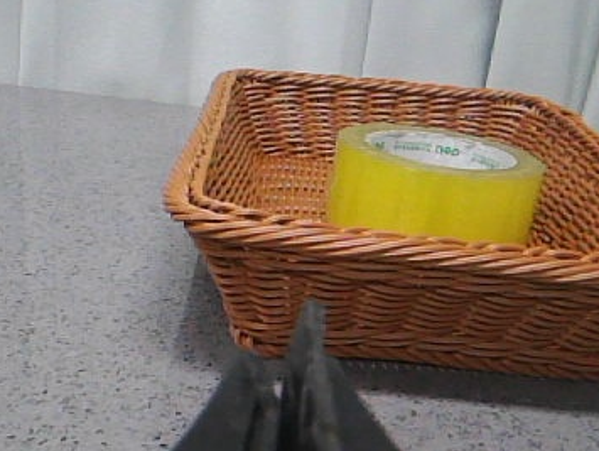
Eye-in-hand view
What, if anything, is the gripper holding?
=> Nothing
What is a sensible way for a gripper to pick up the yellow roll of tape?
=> Grip its rim from above
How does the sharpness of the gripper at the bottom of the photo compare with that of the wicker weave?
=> The gripper looks dark and blurry, while the wicker weave is clearer.
How far off is the spot at (309,34) from whoever took this picture? Use mm.
=> 763 millimetres, roughly.
